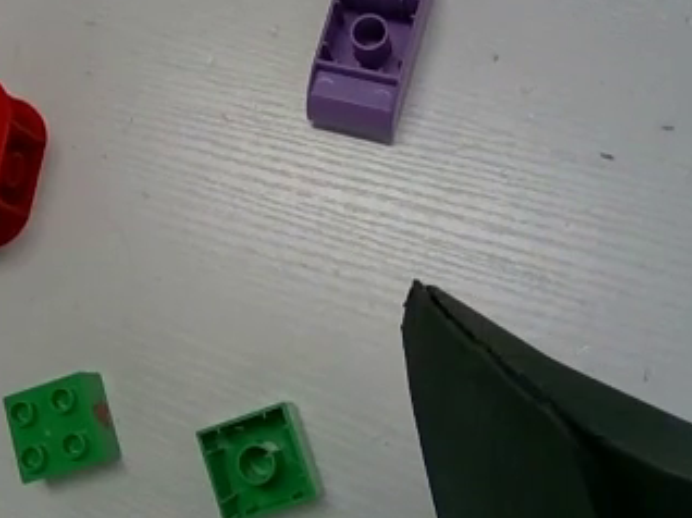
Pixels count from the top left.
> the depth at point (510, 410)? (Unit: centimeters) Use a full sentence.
The estimated depth of point (510, 410) from the camera is 10.3cm.
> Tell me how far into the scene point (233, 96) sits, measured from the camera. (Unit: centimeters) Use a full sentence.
The range from the camera to point (233, 96) is 32.2cm.
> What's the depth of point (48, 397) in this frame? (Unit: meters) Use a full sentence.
In this image, the depth of point (48, 397) is roughly 0.289m.
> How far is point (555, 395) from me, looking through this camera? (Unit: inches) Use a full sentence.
Along the camera's viewing axis, point (555, 395) is 4.0in out.
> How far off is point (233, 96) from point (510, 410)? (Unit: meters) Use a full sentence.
The distance from point (510, 410) to point (233, 96) is 0.240m.
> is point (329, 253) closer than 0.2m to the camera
no
